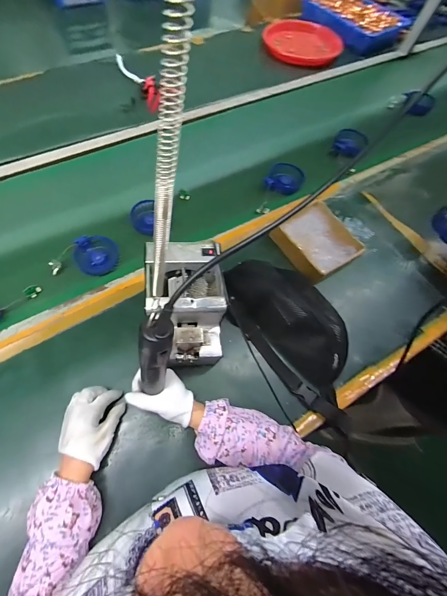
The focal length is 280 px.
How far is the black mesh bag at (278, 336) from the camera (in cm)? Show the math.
Endpoints: (223, 273), (345, 426)
True span ≈ 37.4 cm
Apparent span = √((345 - 223)² + (426 - 273)²) = 196 px
Distance = focal length × true span / apparent span = 280 × 37.4 / 196 = 53.4 cm
